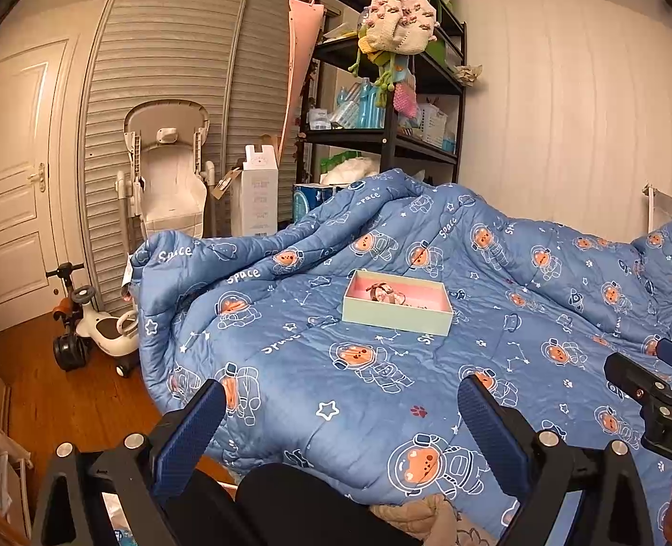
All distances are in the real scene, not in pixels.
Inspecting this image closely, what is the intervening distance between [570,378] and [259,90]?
211.3 centimetres

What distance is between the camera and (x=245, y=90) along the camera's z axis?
1.554 meters

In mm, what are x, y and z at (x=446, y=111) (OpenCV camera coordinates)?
(657, -1000, 1487)

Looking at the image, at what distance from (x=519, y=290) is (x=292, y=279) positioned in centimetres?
60.4

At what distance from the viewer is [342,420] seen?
304 millimetres

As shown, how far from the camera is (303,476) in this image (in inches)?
11.10

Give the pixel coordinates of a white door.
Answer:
(11, 186)

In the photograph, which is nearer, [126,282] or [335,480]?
[335,480]

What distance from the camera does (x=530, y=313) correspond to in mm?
557

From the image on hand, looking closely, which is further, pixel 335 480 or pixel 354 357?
pixel 354 357

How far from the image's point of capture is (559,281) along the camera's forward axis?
61.9 centimetres

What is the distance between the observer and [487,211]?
750 mm

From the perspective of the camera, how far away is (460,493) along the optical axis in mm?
207

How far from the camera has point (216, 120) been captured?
148.9 cm

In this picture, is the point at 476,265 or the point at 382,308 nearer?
the point at 382,308

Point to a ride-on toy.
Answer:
(101, 329)

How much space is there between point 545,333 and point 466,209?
396 millimetres

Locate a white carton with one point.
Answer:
[261, 194]

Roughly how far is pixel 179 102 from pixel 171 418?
1683mm

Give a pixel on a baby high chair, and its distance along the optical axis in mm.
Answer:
(165, 175), 1317 mm

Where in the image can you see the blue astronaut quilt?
(367, 393)

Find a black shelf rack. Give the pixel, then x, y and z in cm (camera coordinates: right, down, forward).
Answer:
(390, 132), at (19.6, -51.9, 97.0)

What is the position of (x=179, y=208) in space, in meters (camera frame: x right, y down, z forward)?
(-0.796, -0.339, 1.309)
